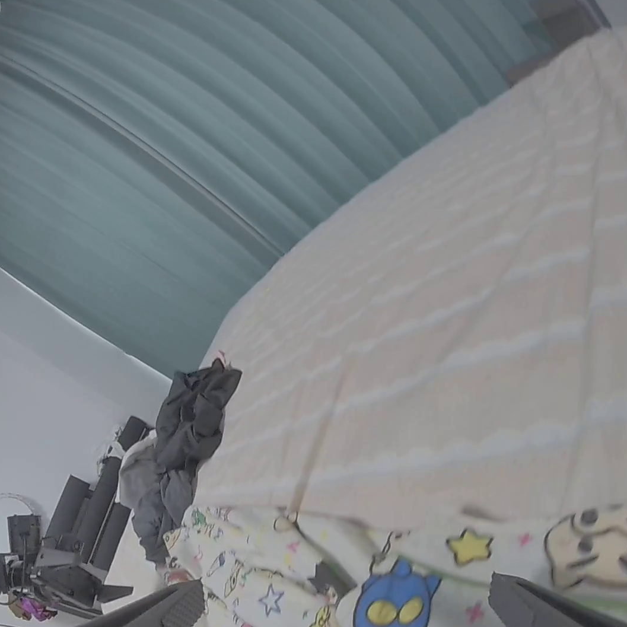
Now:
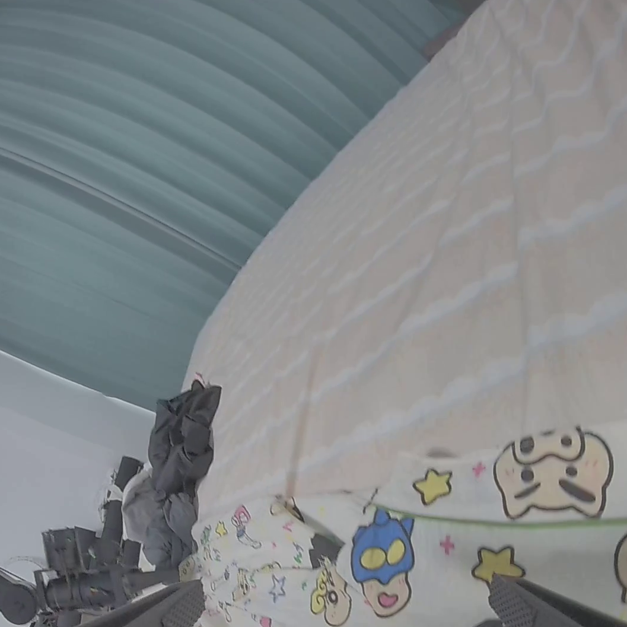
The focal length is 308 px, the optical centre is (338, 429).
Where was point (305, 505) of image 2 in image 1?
[309, 525]
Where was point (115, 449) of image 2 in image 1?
[125, 407]
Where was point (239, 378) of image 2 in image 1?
[262, 368]
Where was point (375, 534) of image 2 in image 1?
[391, 586]
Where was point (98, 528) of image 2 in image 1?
[93, 481]
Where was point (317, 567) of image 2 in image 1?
[320, 594]
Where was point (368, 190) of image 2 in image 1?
[431, 203]
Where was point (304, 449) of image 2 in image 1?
[318, 462]
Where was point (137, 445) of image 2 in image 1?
[147, 408]
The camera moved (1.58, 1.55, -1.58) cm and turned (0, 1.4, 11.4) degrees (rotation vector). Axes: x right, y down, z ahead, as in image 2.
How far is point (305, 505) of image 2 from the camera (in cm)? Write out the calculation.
Same point in image 1: (309, 525)
Lens distortion: small
With the camera's turn undone = (309, 525) rotated by (0, -1.4, -11.4) degrees = (321, 530)
Disparity in y = 530 - 505 = 25 px
Pixels from centre = 530 - 429 = 101 px
Depth = (focal length × move down - pixels from centre × move ahead) / disparity = (308 × 1.55 - 101 × (-1.58)) / 25 = (477.4 - (-159.58)) / 25 = 636.98 / 25 = 25.5 cm
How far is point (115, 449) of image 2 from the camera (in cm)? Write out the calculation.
Same point in image 1: (125, 407)
Lens distortion: too large to triangulate
Estimated depth ≈ 211.4 cm
